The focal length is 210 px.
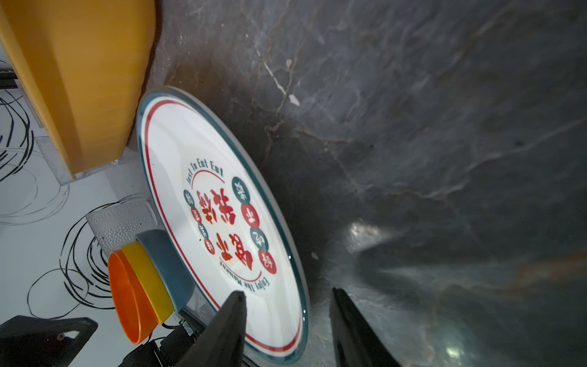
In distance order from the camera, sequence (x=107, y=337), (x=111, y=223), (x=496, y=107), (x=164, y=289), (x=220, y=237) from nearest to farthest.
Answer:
(x=496, y=107), (x=220, y=237), (x=164, y=289), (x=111, y=223), (x=107, y=337)

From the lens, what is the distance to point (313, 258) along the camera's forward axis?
4.61 inches

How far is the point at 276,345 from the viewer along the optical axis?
0.461 feet

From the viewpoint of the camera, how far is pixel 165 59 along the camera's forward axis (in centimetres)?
14.8

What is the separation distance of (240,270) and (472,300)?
150mm

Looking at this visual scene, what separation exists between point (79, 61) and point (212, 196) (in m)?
0.10

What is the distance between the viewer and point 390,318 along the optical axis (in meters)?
0.10

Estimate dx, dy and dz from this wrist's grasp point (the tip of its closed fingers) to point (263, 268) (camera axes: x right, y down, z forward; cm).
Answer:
(-1.5, 0.6, 5.0)

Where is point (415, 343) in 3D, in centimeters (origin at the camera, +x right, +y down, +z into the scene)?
(5.7, 6.7, 9.1)

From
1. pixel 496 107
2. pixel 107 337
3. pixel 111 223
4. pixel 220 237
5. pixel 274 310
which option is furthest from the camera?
pixel 107 337

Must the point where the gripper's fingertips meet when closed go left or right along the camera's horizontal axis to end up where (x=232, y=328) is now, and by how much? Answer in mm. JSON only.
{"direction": "left", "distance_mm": 18}

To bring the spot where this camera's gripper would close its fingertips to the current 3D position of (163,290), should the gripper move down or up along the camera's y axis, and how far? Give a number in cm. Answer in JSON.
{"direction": "down", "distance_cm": 7.0}

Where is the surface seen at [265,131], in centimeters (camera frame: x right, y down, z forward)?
(-1.1, -2.5, 10.7)

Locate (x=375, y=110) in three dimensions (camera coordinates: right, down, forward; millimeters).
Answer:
(30, -22, 69)

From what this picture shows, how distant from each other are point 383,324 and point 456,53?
0.350 ft

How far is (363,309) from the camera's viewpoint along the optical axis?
10.5 centimetres

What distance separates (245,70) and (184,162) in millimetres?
101

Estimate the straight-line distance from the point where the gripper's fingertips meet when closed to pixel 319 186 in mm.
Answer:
51

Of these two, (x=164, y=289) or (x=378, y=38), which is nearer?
(x=378, y=38)

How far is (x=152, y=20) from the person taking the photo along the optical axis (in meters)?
0.12

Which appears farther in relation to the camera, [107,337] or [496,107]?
[107,337]

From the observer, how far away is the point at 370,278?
95 millimetres

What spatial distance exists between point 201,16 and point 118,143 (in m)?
0.23

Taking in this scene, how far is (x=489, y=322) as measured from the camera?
68 millimetres

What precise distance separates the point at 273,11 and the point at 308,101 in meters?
0.04

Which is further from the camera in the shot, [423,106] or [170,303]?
[170,303]

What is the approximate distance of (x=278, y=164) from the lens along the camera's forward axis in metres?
0.11
